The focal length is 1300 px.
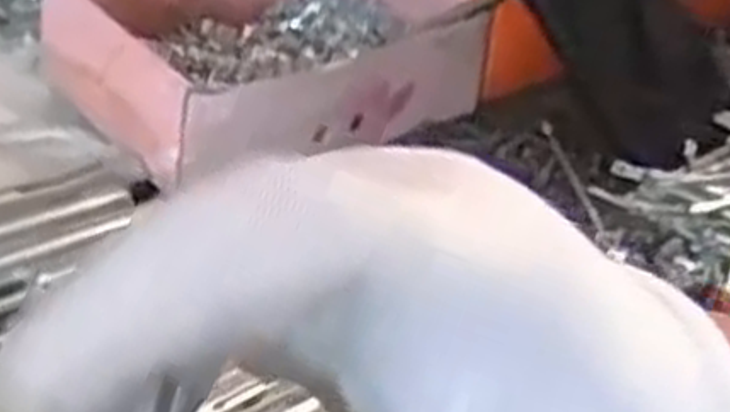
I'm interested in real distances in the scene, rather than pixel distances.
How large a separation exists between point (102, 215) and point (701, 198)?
0.246m

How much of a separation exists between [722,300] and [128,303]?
0.157 m

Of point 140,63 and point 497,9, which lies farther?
point 497,9

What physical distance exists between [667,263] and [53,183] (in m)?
0.252

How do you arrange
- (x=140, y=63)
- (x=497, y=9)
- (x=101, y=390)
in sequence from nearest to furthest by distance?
(x=101, y=390)
(x=140, y=63)
(x=497, y=9)

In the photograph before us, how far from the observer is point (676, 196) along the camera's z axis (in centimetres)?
55.8

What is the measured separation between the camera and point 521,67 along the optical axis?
61.3 cm

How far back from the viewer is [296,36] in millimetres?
653

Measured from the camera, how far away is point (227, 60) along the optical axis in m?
0.636

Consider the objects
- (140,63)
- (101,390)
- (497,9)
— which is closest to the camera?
(101,390)

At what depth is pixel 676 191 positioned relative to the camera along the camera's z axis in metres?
0.560

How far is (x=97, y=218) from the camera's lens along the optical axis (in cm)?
51.6

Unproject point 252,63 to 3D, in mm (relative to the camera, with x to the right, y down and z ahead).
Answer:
(-54, -68, 626)

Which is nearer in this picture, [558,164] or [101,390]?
[101,390]

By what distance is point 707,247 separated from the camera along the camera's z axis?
0.542 metres

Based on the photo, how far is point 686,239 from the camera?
543 millimetres

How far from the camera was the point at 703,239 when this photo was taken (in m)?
0.544

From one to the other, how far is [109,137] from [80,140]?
0.018 meters

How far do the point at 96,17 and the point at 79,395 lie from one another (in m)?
0.437

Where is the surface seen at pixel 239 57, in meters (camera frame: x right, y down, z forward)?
(-0.062, -0.073, 0.636)

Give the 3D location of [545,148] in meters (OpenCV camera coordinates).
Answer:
(0.078, -0.025, 0.584)

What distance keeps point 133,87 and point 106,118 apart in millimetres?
29
